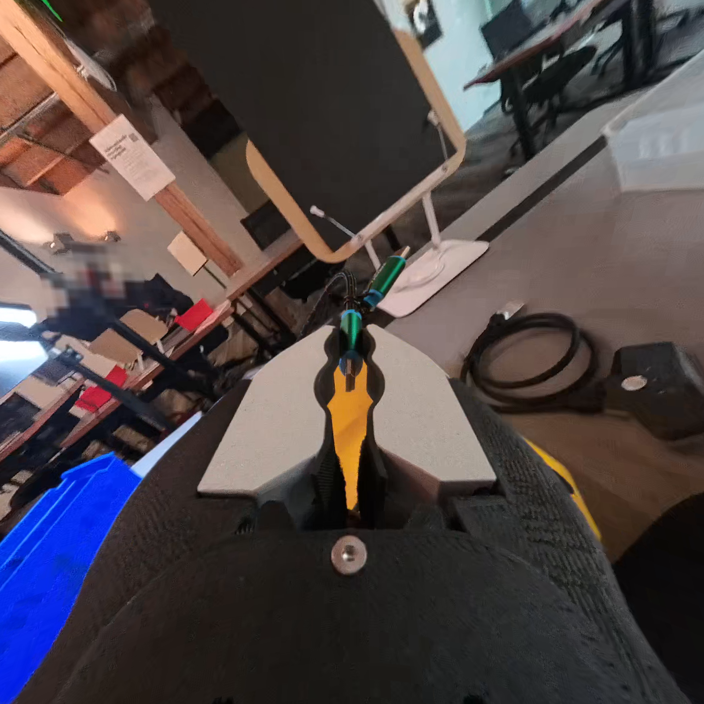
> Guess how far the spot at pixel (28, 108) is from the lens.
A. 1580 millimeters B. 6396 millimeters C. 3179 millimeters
C. 3179 millimeters
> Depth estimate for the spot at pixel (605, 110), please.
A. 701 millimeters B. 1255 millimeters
A. 701 millimeters
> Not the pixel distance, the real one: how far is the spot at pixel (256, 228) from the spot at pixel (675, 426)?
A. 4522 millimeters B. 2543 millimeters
B. 2543 millimeters
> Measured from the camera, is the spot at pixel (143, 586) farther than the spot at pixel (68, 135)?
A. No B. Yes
A. No
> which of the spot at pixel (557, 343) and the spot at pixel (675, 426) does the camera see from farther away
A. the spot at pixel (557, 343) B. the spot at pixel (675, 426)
A. the spot at pixel (557, 343)
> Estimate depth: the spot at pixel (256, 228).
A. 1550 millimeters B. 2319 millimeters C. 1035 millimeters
B. 2319 millimeters
